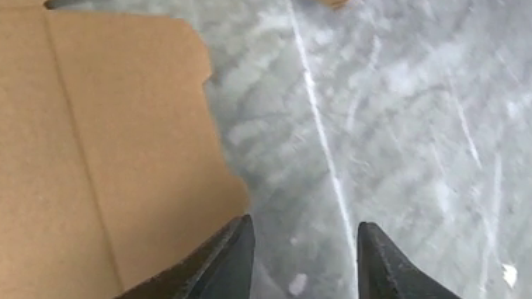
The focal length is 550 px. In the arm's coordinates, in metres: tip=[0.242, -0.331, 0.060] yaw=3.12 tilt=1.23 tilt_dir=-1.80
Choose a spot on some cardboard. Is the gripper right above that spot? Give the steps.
Cardboard: pixel (51, 157)
Spot straight below the gripper: (242, 251)
Error right in the image ~ -0.063 m
Error up in the image ~ 0.023 m
Image right, in the arm's axes = (cos(yaw), sin(yaw)) = (cos(3.12), sin(3.12)) = (-1.000, 0.022)
Image up, in the arm's axes = (-sin(yaw), cos(yaw)) = (-0.022, -1.000)
Move = error right * image right + error up * image up = -0.063 * (-1.000, 0.022) + 0.023 * (-0.022, -1.000) = (0.062, -0.024) m
Target = tip + move = (0.242, -0.331) + (0.062, -0.024) = (0.304, -0.355) m
Distance to move = sqrt(0.062**2 + (-0.024)**2) = 0.066 m
Lined up (within 0.02 m)? 0.066 >= 0.02, so no
